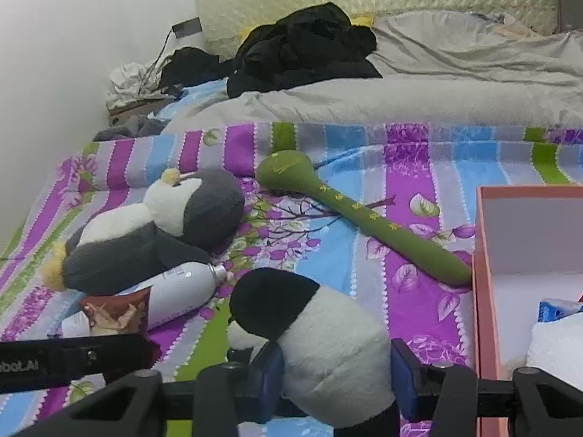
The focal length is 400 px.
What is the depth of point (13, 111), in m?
1.05
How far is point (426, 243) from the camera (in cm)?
47.3
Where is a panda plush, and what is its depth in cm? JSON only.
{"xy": [327, 344], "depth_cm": 13.6}
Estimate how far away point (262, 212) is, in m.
0.62
